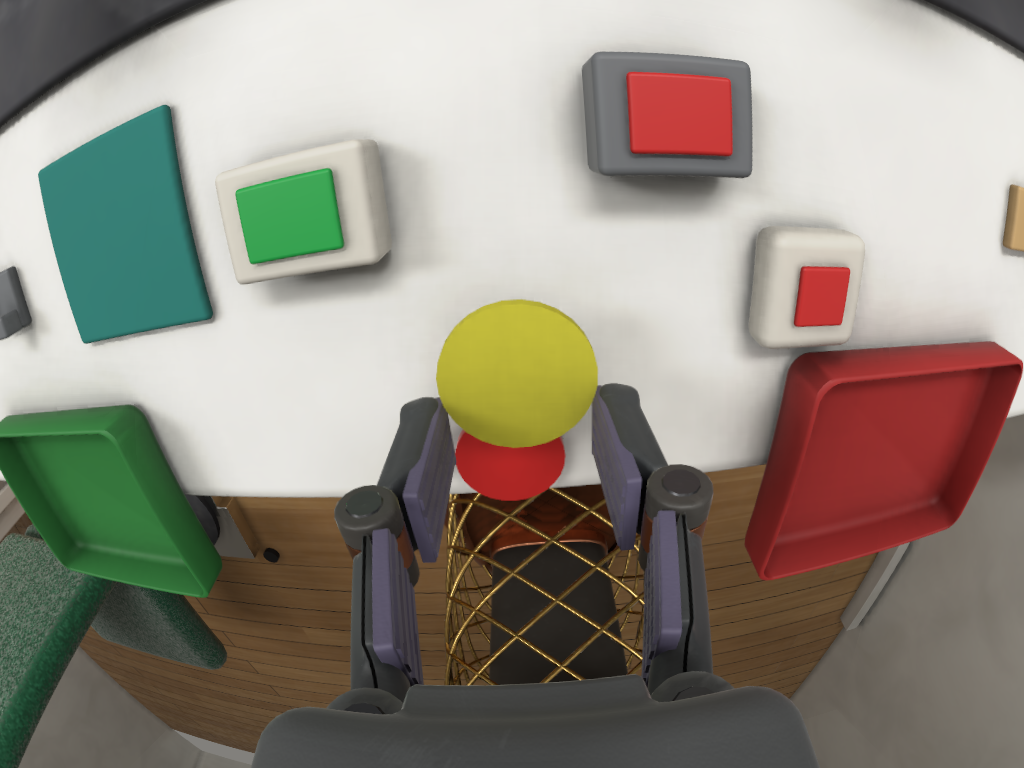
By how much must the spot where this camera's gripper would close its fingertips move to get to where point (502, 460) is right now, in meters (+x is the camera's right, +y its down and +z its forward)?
(-0.007, 0.013, 0.064)

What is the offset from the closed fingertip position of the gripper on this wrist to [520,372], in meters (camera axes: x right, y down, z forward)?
(-0.001, -0.022, -0.001)

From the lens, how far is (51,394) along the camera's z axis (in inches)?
7.44

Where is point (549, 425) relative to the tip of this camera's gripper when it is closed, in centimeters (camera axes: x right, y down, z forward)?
(0.8, -0.7, 0.8)

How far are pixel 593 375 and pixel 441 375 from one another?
0.141ft

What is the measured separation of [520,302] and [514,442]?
44mm

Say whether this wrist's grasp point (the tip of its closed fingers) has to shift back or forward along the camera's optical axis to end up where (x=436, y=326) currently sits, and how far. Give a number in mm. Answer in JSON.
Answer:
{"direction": "forward", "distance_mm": 40}

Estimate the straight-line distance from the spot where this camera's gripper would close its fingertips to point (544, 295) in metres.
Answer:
0.062

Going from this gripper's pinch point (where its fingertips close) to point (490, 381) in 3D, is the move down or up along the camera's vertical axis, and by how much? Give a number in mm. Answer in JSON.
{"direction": "up", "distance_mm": 20}

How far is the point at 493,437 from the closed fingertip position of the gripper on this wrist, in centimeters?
1.3

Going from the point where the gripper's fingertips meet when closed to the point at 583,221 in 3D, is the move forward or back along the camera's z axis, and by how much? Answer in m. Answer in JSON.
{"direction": "forward", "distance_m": 0.022}

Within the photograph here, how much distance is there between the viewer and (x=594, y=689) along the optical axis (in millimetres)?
53

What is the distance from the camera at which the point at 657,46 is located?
0.127 meters

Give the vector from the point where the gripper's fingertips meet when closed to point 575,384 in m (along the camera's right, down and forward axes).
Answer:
(0.015, -0.019, 0.001)

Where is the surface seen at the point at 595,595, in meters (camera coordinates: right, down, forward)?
(0.183, 0.463, 0.974)

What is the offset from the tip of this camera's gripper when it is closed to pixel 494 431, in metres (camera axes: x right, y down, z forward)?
(-0.008, -0.005, 0.009)

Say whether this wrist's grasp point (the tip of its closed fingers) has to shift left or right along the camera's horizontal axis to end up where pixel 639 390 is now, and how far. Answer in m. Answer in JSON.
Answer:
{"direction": "right", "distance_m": 0.048}

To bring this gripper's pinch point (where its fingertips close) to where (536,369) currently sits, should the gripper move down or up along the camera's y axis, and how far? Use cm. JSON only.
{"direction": "up", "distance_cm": 2.3}

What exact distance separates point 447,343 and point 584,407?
4.4 cm

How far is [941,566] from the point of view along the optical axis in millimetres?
1245
